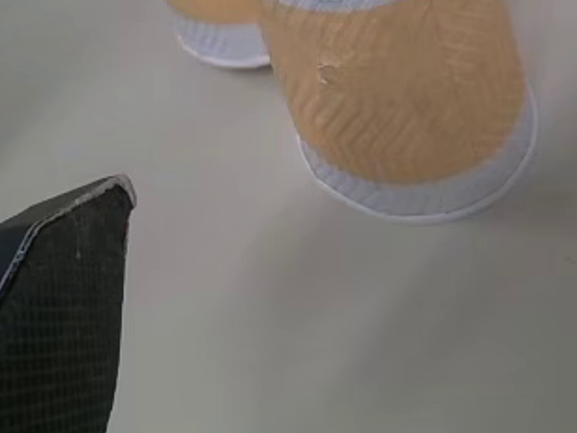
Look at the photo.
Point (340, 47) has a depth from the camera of 150 mm.
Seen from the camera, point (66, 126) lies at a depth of 250 mm.
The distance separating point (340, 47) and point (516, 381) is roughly 87 mm.
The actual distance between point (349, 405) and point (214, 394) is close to 34 mm.
